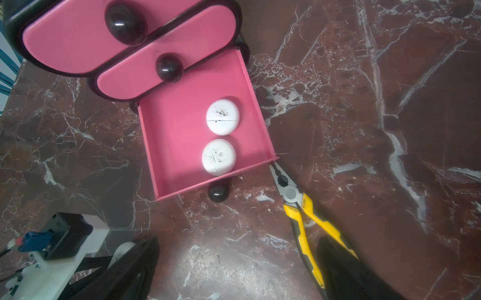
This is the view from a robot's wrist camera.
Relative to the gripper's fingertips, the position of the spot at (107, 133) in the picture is higher.
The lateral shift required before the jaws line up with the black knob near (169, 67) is 76 mm to the left.
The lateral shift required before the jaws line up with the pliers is 77 mm to the right.
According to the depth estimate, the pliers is 213 mm from the camera.
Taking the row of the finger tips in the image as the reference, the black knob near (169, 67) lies above it.
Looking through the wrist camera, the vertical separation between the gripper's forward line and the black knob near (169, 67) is 79 mm up.
